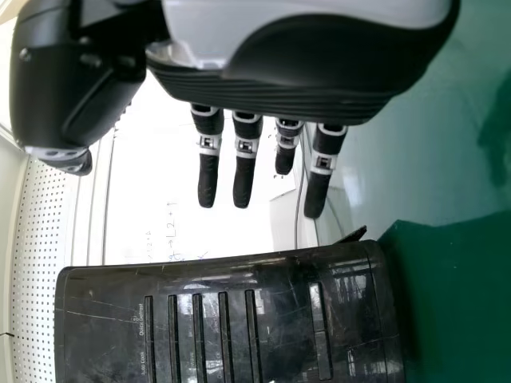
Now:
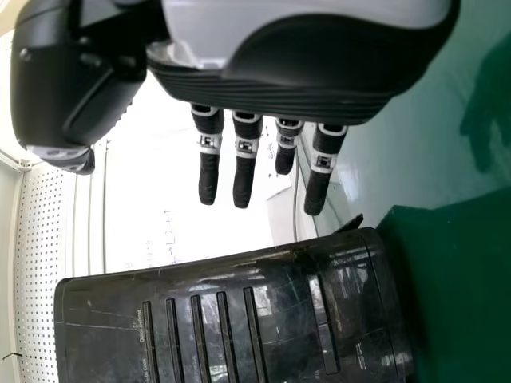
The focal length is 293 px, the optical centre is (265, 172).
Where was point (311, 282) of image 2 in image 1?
[312, 289]
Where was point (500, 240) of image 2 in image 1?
[499, 267]
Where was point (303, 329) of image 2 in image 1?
[300, 335]
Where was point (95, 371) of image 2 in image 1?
[92, 360]
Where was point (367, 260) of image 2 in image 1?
[367, 272]
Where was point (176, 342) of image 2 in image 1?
[175, 338]
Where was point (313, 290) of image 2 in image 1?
[313, 298]
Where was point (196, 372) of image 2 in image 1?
[193, 368]
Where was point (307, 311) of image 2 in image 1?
[306, 317]
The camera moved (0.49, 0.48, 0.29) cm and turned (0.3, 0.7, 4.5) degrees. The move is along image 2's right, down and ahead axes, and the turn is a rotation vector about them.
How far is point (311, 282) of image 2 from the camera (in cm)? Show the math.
In image 1: (312, 289)
Lens distortion: too large to triangulate
Depth by eye ≈ 18.3 cm
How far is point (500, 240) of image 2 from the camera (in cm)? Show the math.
In image 1: (499, 267)
Lens distortion: too large to triangulate
Depth by eye ≈ 8.6 cm
